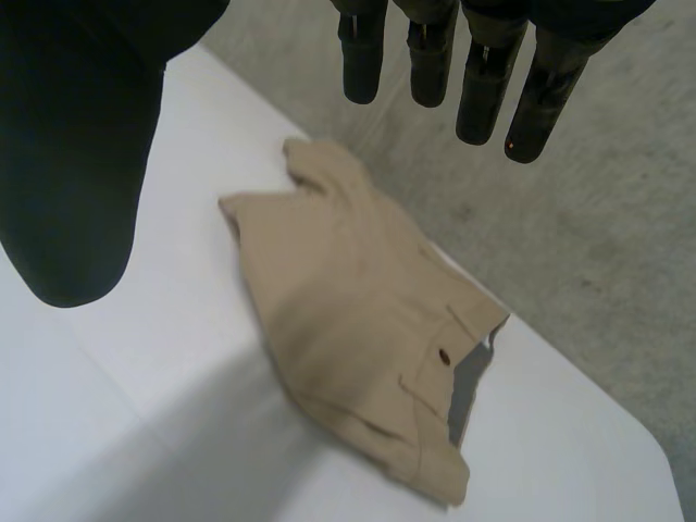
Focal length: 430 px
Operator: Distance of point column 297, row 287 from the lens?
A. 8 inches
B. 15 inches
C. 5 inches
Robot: B
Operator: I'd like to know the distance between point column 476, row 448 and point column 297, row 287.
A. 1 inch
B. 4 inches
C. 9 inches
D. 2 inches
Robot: C
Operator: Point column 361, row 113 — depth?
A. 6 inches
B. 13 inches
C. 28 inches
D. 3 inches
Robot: C
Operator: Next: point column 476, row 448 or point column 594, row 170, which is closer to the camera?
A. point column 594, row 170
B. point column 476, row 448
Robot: B
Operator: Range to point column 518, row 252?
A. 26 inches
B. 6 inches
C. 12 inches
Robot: A
